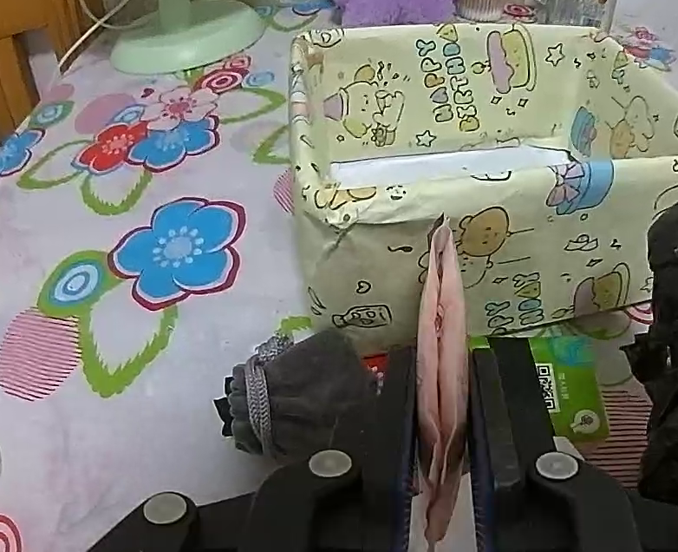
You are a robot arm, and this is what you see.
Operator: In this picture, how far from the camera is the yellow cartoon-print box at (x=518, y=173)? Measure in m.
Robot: It's 0.175m away.
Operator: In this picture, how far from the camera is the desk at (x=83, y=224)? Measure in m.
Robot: It's 0.329m away.
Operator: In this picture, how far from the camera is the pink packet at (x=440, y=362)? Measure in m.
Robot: It's 0.109m away.
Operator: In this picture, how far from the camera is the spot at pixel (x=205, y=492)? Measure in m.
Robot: It's 0.207m away.
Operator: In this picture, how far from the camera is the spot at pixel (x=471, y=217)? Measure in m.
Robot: It's 0.179m away.
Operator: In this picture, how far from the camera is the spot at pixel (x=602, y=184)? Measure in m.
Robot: It's 0.181m away.
